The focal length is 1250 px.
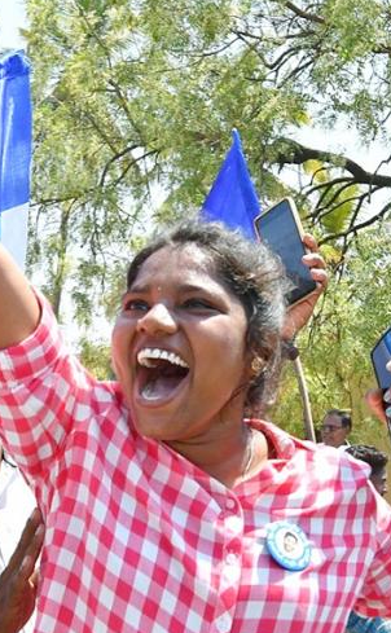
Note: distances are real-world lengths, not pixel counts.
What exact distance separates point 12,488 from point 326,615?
2.45 feet

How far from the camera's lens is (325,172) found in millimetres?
13102

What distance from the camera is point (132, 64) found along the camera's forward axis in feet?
40.6

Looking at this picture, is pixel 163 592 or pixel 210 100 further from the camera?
pixel 210 100

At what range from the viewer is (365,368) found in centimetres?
1093

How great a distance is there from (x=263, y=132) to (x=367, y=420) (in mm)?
3720

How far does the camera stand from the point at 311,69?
1128cm

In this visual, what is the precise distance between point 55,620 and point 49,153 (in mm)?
11388

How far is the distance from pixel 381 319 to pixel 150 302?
327 inches

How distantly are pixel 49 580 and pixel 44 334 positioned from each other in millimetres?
338

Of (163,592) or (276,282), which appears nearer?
(163,592)

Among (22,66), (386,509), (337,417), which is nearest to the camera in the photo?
(386,509)

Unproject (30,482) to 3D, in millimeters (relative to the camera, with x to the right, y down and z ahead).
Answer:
(-227, 228, 1705)

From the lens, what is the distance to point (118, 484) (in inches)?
65.3

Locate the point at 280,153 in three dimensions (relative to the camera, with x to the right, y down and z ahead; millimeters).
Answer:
(763, -1472, 11421)

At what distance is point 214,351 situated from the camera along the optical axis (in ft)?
5.73

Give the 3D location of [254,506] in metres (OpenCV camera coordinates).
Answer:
(0.08, 0.27, 1.74)

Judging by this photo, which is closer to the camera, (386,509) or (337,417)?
(386,509)

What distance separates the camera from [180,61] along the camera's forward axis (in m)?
12.0

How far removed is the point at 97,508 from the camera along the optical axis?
1.64 metres

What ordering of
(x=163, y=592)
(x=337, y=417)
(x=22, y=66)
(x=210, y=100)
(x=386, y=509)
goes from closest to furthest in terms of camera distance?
(x=163, y=592) → (x=386, y=509) → (x=22, y=66) → (x=337, y=417) → (x=210, y=100)

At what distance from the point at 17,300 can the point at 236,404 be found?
44 cm

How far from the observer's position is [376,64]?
36.1 feet
